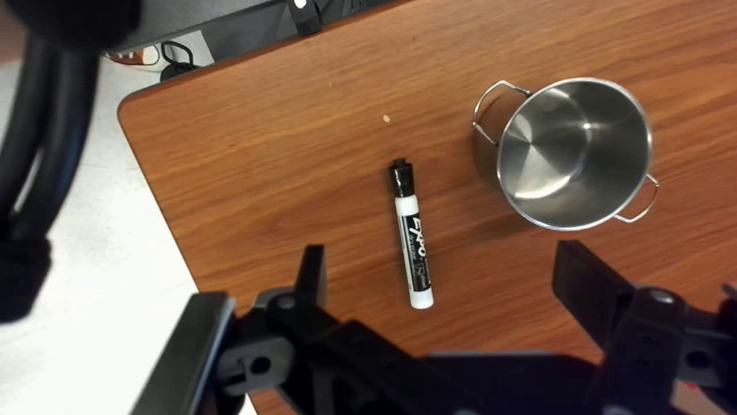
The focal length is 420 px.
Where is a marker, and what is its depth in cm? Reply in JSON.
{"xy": [400, 169], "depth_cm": 30.3}
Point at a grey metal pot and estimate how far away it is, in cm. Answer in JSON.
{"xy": [574, 151], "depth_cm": 31.6}
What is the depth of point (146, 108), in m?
0.307
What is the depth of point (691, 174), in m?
0.335
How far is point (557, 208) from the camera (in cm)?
30.1
